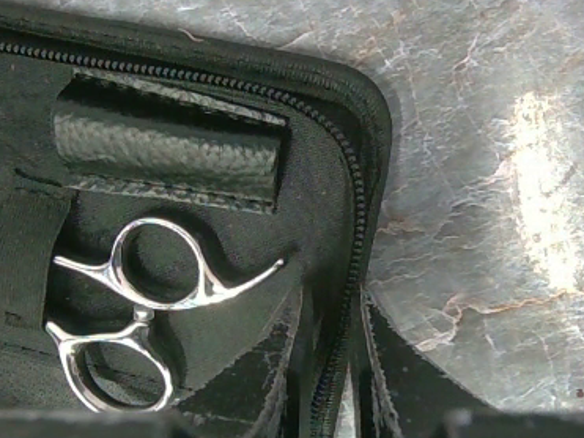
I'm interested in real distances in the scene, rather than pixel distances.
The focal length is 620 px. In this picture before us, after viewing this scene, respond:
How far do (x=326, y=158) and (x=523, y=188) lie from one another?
0.05 metres

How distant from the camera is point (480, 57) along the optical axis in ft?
0.44

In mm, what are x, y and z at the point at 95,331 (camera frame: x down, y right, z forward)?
(29, -50, 161)

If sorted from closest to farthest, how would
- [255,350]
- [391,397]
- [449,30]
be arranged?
1. [391,397]
2. [255,350]
3. [449,30]

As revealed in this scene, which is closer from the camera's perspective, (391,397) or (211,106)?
(391,397)

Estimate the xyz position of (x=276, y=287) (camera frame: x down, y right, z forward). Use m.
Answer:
(0.017, -0.004, 0.155)

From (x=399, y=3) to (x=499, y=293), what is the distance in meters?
0.07

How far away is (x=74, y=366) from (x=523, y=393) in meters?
0.12

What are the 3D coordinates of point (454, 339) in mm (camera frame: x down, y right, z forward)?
(30, 41, 152)

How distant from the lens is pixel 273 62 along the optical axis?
139 millimetres

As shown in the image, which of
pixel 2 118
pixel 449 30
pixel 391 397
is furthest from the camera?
pixel 2 118

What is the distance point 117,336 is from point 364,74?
3.50 inches

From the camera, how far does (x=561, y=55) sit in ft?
0.43

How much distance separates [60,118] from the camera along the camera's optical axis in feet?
0.48

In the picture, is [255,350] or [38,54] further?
[38,54]

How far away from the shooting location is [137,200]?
15.5 cm

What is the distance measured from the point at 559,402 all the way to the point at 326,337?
0.200 feet

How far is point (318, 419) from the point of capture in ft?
0.52

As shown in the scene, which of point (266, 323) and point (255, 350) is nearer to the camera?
point (255, 350)

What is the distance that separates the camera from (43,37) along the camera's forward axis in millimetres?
149

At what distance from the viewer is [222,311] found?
0.16 metres

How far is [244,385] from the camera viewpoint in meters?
0.09

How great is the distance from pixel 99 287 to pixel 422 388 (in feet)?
0.34
